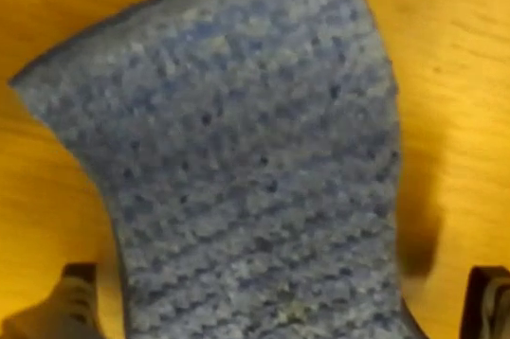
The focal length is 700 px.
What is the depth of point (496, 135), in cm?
15.7
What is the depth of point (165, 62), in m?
0.126
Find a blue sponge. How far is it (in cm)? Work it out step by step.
Location: (253, 169)
Edge pixels: (123, 288), (400, 163)
Span in the image = sqrt((400 - 123)**2 + (288 - 163)**2) = 304 px
Real span ~ 6.2 cm
Distance from the camera = focal length * real span / span in the image = 700 * 6.2 / 304 = 14.3 cm
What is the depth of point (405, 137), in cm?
15.6
